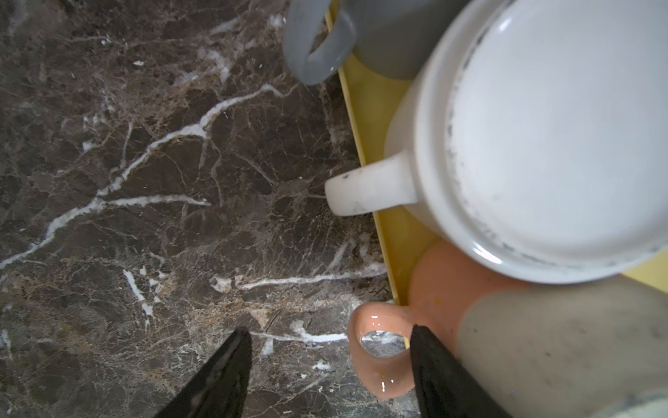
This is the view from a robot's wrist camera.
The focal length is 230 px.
Query: which closer to fingertip, the grey mug @ x=393, y=31 or the peach handle @ x=393, y=372
Result: The peach handle
Query: What's the left-right separation from the fingertips to the white glazed mug @ x=525, y=161?
Result: 5.0 centimeters right
